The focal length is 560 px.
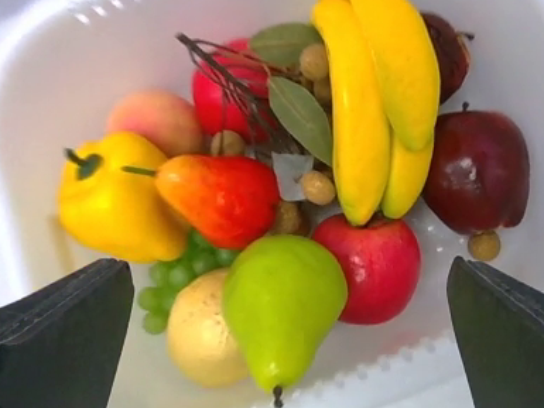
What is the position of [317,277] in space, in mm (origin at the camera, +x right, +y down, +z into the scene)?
(25, 40, 306)

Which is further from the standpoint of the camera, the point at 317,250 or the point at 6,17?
the point at 6,17

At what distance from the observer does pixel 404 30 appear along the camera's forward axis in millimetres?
335

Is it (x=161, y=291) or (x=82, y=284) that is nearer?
(x=82, y=284)

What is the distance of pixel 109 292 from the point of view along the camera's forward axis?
0.445 ft

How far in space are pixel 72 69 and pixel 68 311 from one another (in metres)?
0.294

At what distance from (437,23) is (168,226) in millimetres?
235

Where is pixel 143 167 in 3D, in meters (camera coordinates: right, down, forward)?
(-0.081, -0.023, 0.355)

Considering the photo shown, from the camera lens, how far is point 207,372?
35.8 cm

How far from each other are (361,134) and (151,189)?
0.136 meters

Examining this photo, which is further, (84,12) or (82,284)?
(84,12)

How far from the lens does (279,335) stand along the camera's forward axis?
0.285m

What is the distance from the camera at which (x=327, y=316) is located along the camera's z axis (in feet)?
1.002

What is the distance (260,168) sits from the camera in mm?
364

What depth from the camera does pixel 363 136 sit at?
1.111 feet

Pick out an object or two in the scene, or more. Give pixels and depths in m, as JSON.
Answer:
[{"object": "peach", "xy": [160, 119], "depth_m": 0.397}, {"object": "basket", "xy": [385, 363], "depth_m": 0.270}]

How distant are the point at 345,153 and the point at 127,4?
0.167 m

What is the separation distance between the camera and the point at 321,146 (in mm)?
353
